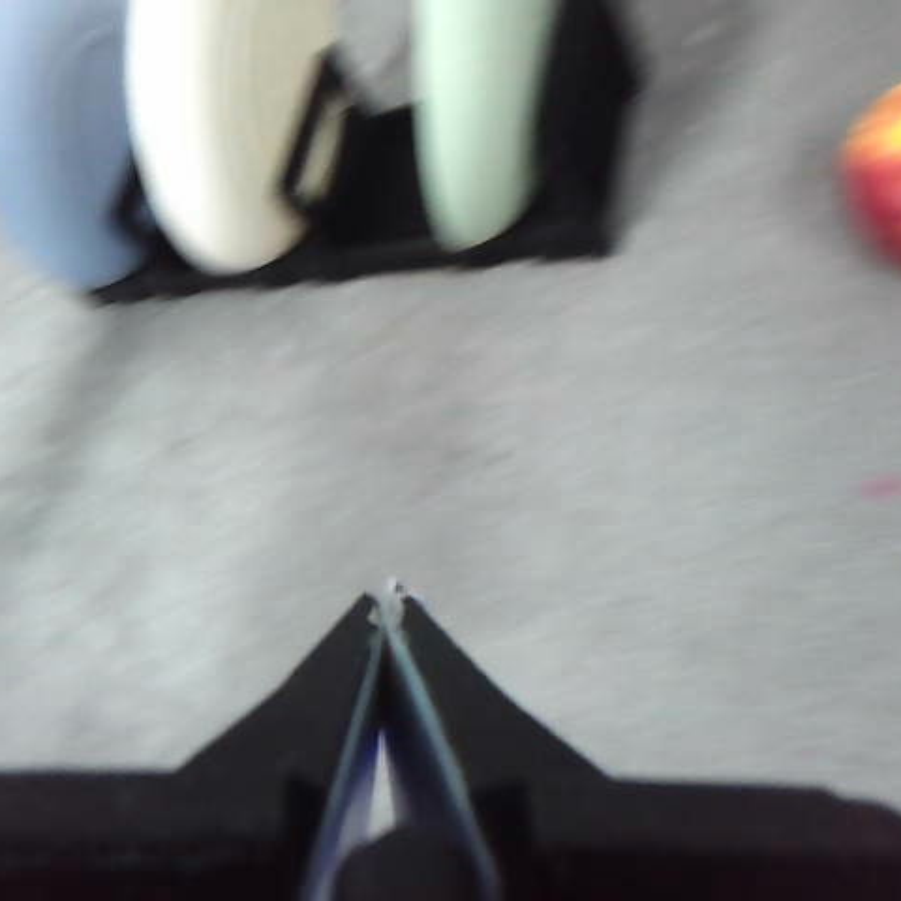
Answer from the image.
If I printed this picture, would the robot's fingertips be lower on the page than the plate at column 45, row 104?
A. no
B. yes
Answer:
B.
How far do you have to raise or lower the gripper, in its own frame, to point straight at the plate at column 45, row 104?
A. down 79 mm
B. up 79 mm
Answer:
B.
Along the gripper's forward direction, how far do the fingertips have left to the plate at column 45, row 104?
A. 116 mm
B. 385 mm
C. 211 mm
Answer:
B.
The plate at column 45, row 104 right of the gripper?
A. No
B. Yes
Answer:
A.
